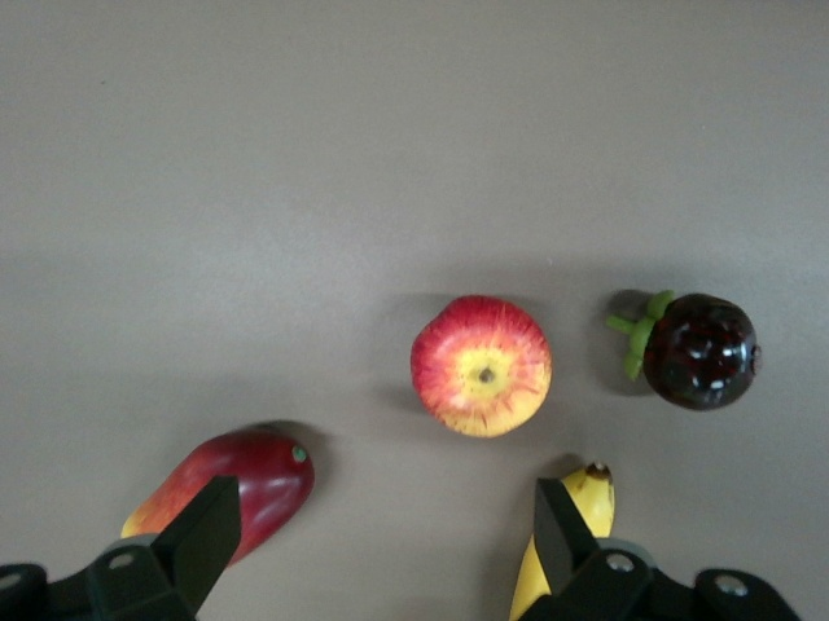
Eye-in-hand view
Question: If the photo is revealed on screen with an upward wipe, which of the banana near column 588, row 485 or the apple near column 482, row 359 shows up first?
Answer: The banana.

Question: If you faced the camera, which of your ears, left or right, would be farther from the banana near column 588, row 485?
Answer: Right.

Question: Would the banana near column 588, row 485 be cut away before the middle if you cropped the photo bit by bit from its left side?
Answer: No.

Question: Would nudging the apple near column 482, row 359 a little to the right in the camera's view make the gap between the apple near column 482, row 359 and the gripper larger or smaller?
Answer: Larger.

